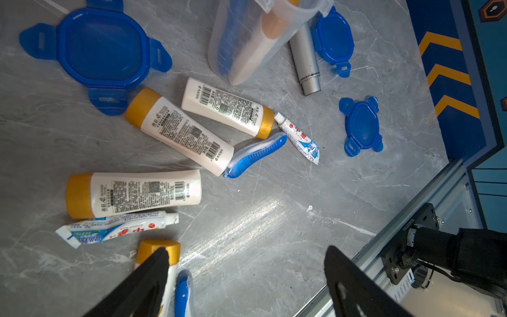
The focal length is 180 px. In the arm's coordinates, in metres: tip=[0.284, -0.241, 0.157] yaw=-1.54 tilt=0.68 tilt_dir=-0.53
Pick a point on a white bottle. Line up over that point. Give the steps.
White bottle: at (208, 101)
Where the gripper would land: (203, 208)
Offset right in the picture ≈ -0.001 m
Offset up in the picture ≈ 0.119 m
Picture right, in the arm's axes = (cos(yaw), sin(yaw)) = (cos(-1.54), sin(-1.54)) = (0.031, -1.000)
Picture up, in the arm's axes = (-sin(yaw), cos(yaw)) = (1.000, 0.031)
Move = offset right × picture right + offset up × picture up = -0.001 × (0.031, -1.000) + 0.119 × (1.000, 0.031) = (0.119, 0.005) m
Goal = tip + move = (0.284, -0.241) + (0.119, 0.005) = (0.403, -0.236) m
Distance to move = √(0.119² + 0.005²) = 0.119 m
Lined up before the move (within 0.02 m)? 0.119 ≥ 0.02, so no
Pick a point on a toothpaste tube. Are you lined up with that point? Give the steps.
Toothpaste tube: at (88, 231)
Where the gripper would land: (203, 208)
Offset right in the picture ≈ -0.108 m
Offset up in the picture ≈ -0.010 m
Picture right, in the arm's axes = (cos(yaw), sin(yaw)) = (cos(-1.54), sin(-1.54)) = (0.031, -1.000)
Picture up, in the arm's axes = (-sin(yaw), cos(yaw)) = (1.000, 0.031)
Move = offset right × picture right + offset up × picture up = -0.108 × (0.031, -1.000) + (-0.010) × (1.000, 0.031) = (-0.013, 0.108) m
Goal = tip + move = (0.284, -0.241) + (-0.013, 0.108) = (0.271, -0.133) m
Distance to move = √((-0.013)² + 0.108²) = 0.109 m
Lined up (within 0.02 m)? 0.109 ≥ 0.02, so no
